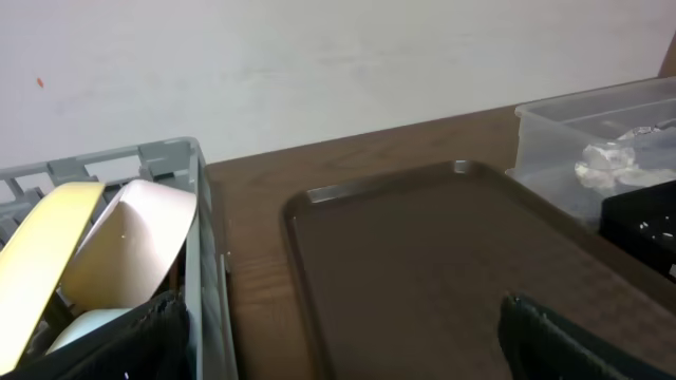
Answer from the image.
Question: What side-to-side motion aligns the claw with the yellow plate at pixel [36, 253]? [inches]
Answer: My estimate is 5.1 inches to the left.

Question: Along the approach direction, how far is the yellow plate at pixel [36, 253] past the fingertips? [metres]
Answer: I'd say 0.048 metres.

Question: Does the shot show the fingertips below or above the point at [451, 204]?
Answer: The fingertips appear below the point at [451, 204] in the shot.

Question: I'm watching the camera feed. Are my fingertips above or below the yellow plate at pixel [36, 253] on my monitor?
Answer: The fingertips appear below the yellow plate at pixel [36, 253] in the picture.

